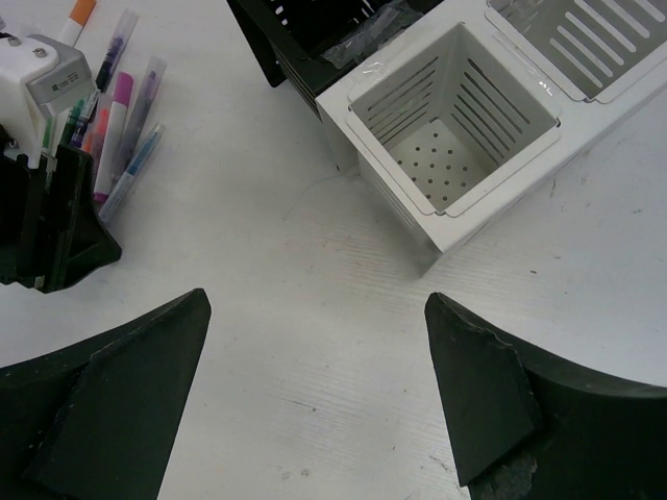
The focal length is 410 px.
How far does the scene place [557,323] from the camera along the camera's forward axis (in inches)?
12.08

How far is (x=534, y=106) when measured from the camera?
20.5 cm

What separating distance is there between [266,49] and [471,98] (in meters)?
0.17

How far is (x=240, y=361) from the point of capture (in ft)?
1.09

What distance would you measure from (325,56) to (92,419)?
201mm

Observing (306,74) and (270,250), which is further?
(270,250)

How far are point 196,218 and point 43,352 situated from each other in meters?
0.18

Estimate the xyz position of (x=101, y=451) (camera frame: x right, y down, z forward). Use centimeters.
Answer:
(-4.8, 4.0, 8.3)

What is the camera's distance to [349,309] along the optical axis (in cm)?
32.8

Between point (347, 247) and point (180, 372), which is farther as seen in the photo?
point (347, 247)

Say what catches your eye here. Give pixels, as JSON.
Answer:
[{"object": "white container", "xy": [375, 182]}]

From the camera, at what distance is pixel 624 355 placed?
29.8 cm

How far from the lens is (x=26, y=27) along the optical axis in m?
0.40

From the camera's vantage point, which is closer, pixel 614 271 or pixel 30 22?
pixel 614 271

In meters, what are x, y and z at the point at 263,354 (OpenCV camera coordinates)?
(-0.057, 0.080, 0.332)

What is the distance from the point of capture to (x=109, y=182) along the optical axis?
0.36m

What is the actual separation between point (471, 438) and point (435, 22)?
20.3cm

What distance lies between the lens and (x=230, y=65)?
370 mm
